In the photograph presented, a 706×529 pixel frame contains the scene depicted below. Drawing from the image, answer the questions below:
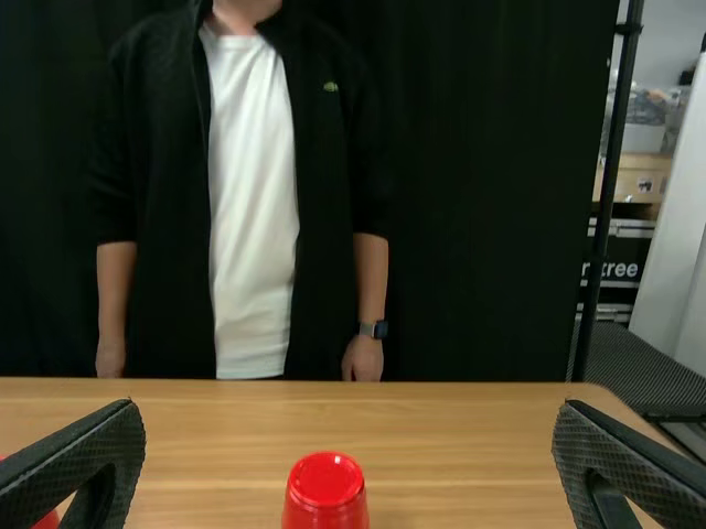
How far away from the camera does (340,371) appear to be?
0.807m

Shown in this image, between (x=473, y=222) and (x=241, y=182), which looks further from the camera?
(x=473, y=222)

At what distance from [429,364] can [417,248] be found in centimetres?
29.0

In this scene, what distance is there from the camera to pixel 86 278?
916 millimetres

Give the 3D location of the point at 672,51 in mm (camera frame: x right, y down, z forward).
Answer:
(1617, -1069, 2100)

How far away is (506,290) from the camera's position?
1.009 metres

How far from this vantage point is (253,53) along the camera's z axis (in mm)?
662

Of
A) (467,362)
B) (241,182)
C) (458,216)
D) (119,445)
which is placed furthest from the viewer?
(467,362)

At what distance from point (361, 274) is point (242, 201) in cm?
25.7

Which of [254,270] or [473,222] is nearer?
[254,270]

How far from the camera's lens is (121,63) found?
680mm

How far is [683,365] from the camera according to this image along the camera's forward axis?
1.652 meters

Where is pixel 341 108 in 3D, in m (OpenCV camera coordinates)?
(-0.008, -0.268, 0.723)

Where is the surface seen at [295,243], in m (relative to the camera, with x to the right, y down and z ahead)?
(-0.086, -0.040, 0.731)

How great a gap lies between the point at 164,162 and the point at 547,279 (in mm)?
862

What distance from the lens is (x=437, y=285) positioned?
3.240 feet

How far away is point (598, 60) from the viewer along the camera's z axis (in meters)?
0.904

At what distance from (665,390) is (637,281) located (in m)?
0.844

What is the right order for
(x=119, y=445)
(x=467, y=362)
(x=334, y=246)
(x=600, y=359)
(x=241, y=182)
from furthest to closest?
(x=600, y=359)
(x=467, y=362)
(x=334, y=246)
(x=241, y=182)
(x=119, y=445)

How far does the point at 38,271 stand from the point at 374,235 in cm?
72.2

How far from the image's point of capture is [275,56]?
2.187ft

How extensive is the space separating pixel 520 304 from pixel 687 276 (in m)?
1.369

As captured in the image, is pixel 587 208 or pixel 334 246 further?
pixel 587 208
